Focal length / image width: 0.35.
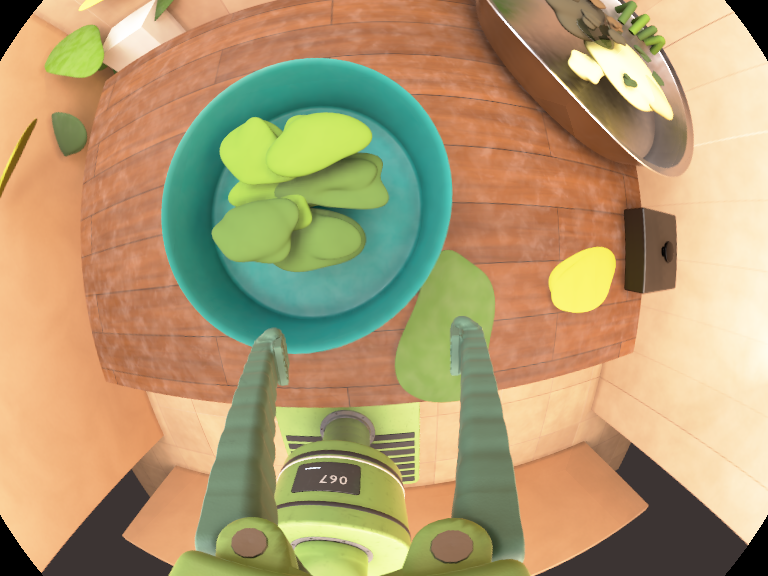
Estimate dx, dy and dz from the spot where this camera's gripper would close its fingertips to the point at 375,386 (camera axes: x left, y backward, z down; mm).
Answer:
(7, -394, 189)

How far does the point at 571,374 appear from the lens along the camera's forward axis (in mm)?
1457

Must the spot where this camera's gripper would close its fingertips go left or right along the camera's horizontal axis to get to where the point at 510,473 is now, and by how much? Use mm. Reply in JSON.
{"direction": "right", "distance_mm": 51}

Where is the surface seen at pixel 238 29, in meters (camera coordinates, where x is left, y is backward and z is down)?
(0.444, -0.457, -0.788)

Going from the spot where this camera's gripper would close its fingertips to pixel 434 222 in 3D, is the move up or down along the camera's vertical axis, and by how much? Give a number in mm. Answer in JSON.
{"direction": "up", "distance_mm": 162}

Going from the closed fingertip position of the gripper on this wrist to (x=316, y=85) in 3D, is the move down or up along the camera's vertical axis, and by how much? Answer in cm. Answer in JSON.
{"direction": "up", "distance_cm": 45.7}

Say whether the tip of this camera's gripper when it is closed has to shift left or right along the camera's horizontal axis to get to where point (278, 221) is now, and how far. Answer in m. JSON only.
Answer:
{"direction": "left", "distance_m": 0.162}

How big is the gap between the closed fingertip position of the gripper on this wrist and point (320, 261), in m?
0.285

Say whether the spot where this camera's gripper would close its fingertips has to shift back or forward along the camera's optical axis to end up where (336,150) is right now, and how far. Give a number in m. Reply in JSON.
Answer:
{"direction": "forward", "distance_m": 0.156}

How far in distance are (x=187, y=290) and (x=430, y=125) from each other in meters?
0.507

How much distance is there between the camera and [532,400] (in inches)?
57.63

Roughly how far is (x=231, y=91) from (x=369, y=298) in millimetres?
519

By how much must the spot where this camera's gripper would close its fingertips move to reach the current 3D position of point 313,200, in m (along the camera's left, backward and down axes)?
(0.109, -0.214, -0.203)

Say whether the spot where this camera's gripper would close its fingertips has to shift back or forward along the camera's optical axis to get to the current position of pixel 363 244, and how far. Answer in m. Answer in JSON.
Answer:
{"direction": "forward", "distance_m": 0.258}

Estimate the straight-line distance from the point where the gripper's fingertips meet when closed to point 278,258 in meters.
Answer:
0.284

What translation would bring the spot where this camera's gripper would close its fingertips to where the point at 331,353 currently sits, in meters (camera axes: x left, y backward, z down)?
(0.108, -0.377, 0.103)

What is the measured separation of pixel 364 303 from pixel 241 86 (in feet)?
1.702

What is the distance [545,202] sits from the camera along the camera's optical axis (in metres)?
0.576

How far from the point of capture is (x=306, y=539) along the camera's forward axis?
1.121 ft

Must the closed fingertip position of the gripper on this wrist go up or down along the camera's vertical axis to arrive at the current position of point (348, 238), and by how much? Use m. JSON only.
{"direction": "up", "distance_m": 0.136}
